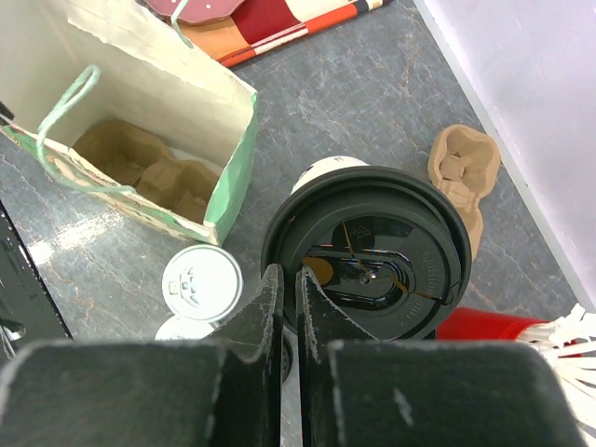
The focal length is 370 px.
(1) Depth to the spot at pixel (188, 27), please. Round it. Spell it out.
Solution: Fifty-four centimetres
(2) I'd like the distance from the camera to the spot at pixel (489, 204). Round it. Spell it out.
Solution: Sixty centimetres
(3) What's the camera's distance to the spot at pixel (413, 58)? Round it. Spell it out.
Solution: Sixty-one centimetres
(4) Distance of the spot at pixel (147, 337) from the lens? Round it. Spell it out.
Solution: Forty-nine centimetres
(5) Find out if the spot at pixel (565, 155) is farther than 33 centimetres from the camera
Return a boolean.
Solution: True
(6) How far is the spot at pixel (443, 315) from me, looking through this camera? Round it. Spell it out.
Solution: Fifteen centimetres
